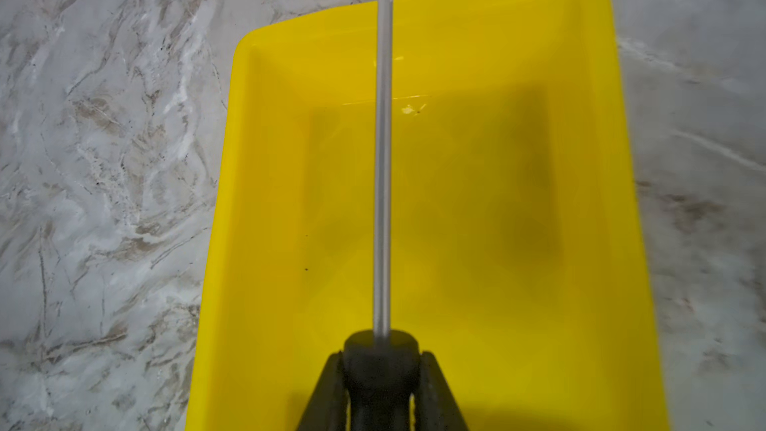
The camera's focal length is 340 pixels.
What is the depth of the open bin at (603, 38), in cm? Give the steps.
True span ≈ 17.5 cm
Edges: (213, 225), (640, 225)
Span in the image = 640 - 213 = 427 px
Depth = focal length * true span / span in the image = 340 * 17.5 / 427 = 13.9 cm
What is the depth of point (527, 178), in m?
0.196
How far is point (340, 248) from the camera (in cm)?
21.5
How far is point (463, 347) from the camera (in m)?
0.185
